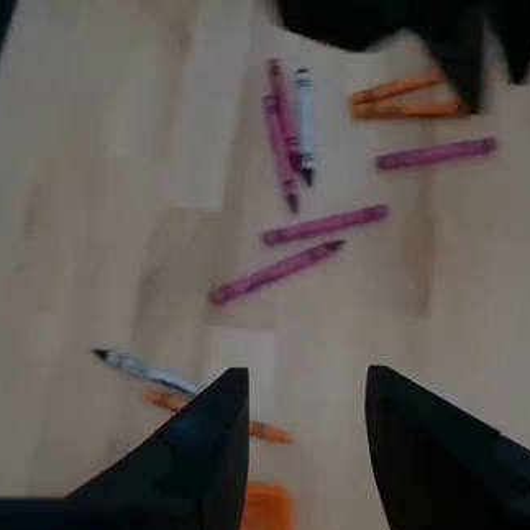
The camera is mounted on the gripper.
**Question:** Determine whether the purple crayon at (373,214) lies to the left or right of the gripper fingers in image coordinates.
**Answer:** right

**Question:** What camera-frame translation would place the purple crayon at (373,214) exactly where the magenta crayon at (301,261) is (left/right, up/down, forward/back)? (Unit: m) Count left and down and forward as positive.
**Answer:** 0.048, 0.032, -0.006

